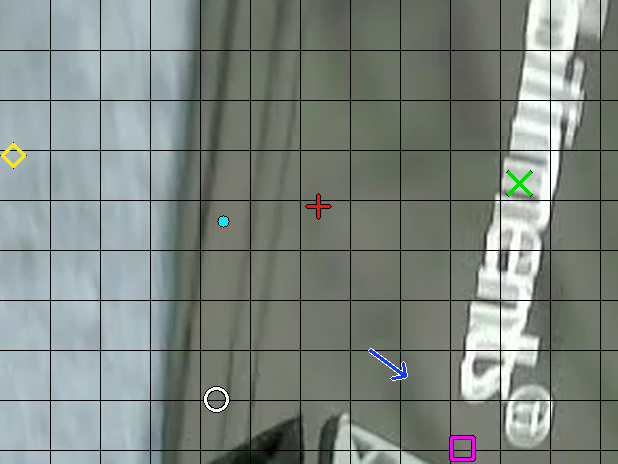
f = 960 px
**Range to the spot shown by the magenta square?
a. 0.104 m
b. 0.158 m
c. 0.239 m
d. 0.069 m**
c

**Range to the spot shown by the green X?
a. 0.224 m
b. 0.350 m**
a

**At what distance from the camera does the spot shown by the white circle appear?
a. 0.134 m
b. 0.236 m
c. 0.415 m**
b

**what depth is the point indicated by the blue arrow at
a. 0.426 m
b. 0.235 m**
b

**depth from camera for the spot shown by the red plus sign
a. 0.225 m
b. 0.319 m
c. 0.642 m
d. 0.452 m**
a

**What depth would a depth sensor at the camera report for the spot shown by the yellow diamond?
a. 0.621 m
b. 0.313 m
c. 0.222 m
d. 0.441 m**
c

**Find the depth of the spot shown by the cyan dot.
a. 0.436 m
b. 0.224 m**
b

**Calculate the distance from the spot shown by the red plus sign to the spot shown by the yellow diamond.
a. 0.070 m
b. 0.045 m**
a

